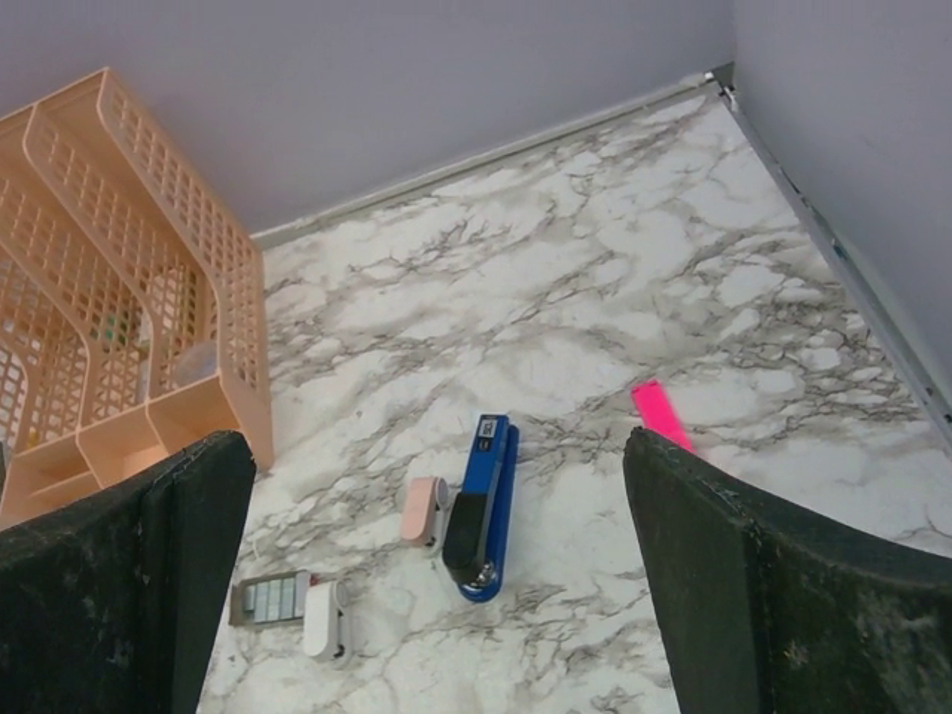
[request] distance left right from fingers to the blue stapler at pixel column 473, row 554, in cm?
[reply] 1.7cm right
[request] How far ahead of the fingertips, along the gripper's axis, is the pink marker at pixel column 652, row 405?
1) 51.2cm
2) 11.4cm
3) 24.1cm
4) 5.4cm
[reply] 3
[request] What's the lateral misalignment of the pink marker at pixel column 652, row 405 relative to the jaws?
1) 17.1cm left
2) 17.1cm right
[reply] 2
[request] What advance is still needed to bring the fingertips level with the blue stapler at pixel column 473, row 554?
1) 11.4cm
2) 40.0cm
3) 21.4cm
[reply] 1
